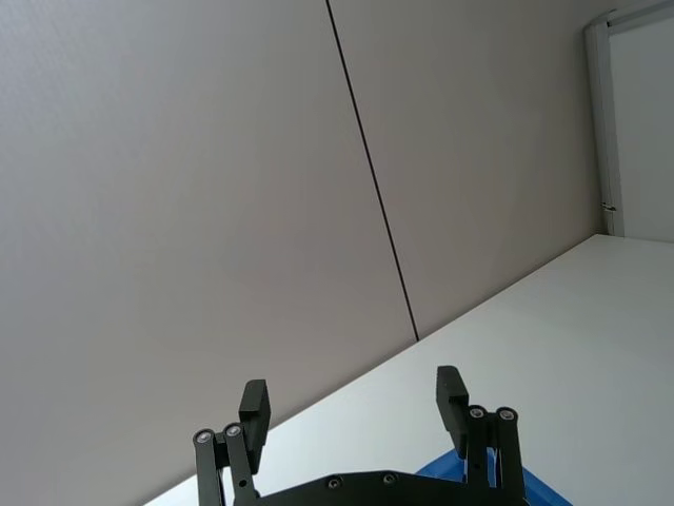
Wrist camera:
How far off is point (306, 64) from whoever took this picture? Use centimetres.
48.2 cm

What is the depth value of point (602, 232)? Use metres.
0.784 m

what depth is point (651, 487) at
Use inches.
12.9 in

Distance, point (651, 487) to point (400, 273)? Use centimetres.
34.3 cm

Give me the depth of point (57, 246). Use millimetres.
392 mm

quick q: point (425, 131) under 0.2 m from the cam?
Nope

